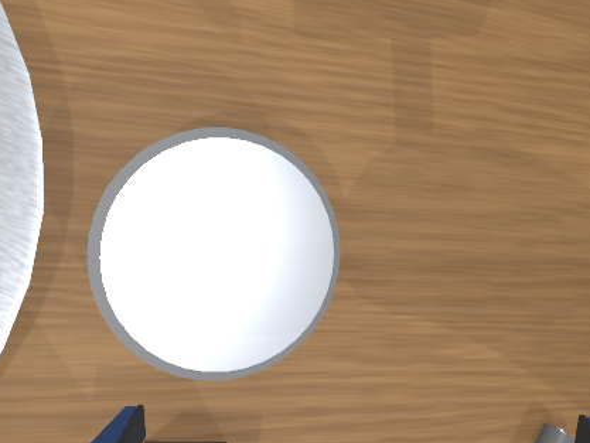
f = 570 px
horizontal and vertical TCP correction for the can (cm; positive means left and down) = 4.4, -2.1
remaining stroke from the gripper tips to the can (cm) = 6.0
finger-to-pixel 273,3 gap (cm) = 16.6
